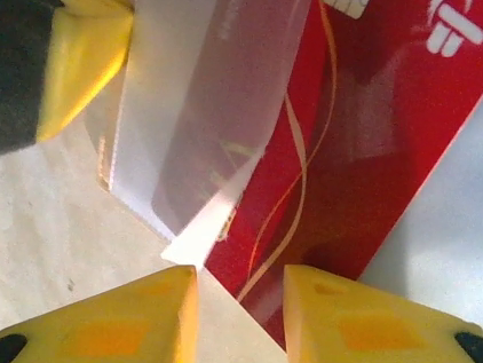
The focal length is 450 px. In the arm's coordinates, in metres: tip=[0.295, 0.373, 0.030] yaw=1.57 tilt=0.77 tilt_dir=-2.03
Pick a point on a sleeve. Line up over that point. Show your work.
Sleeve: pixel (192, 9)
Where the gripper would land: (263, 274)
Offset right in the image ≈ -0.024 m
Offset up in the image ≈ 0.059 m
Image right, in the arm's axes = (cos(yaw), sin(yaw)) = (cos(1.57), sin(1.57)) = (0.001, 1.000)
Image up, in the arm's axes = (-sin(yaw), cos(yaw)) = (-1.000, 0.001)
Move = offset right * image right + offset up * image up = -0.024 * (0.001, 1.000) + 0.059 * (-1.000, 0.001) = (-0.059, -0.024) m
New position = tip + move = (0.295, 0.373) + (-0.059, -0.024) = (0.236, 0.349) m
Length of the move = sqrt((-0.059)^2 + (-0.024)^2) = 0.064 m
Lined up before moving (within 0.02 m)? 0.064 >= 0.02, so no
